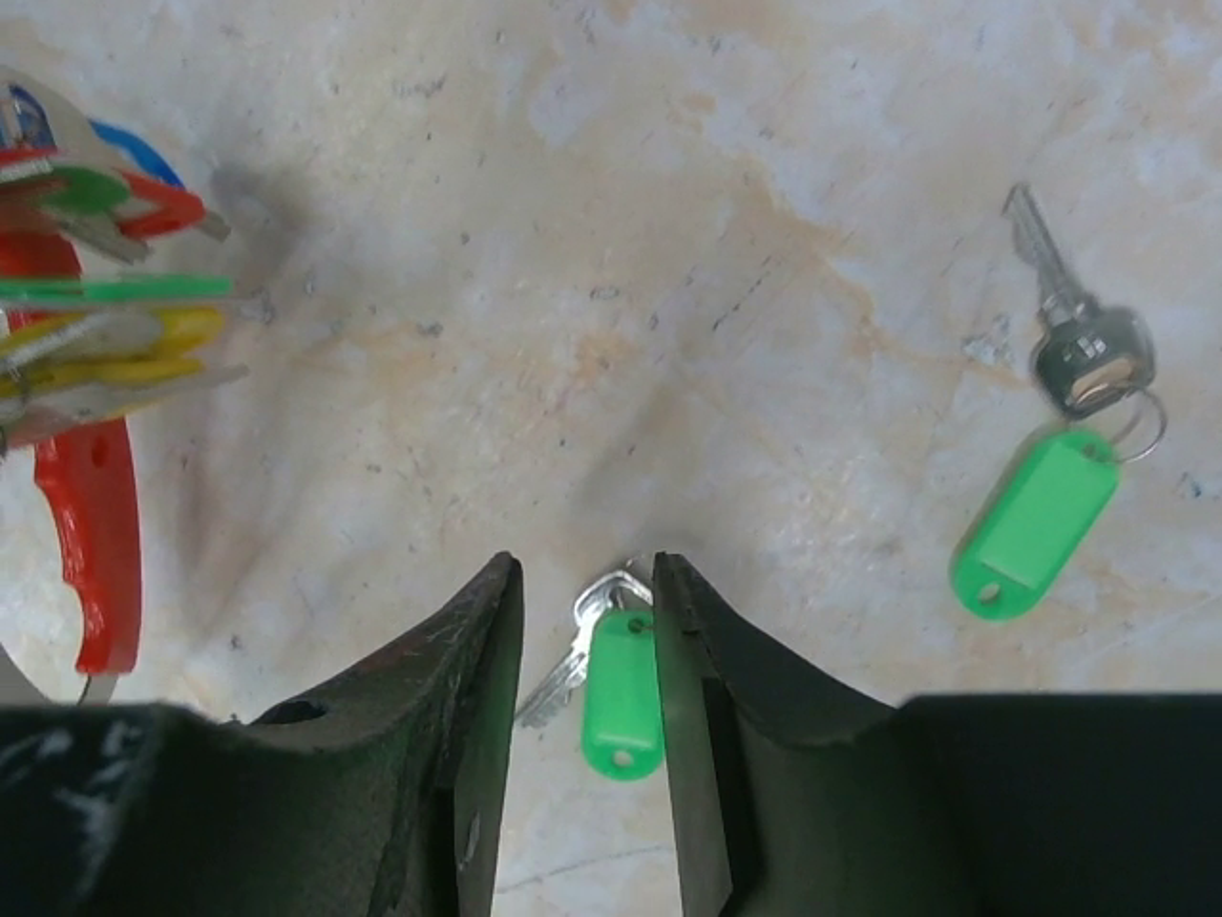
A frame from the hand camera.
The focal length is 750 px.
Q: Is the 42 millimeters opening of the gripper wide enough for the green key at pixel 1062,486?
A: Yes.
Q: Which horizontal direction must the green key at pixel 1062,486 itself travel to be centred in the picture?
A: Left.
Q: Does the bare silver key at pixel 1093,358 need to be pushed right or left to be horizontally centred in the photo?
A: Left.
